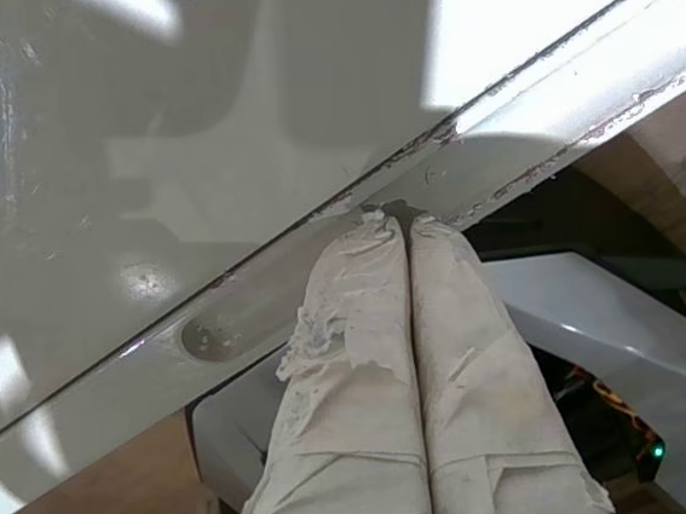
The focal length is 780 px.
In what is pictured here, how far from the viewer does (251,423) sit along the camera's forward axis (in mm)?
690

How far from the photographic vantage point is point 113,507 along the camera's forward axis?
1.200 m

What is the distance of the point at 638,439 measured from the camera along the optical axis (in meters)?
0.770

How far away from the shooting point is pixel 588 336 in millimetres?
640

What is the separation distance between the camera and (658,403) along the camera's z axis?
0.715 meters

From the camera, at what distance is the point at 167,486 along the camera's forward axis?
1.168 metres

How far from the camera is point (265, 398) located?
26.35 inches

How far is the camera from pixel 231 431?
0.700 m

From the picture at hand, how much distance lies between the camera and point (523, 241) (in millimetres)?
616
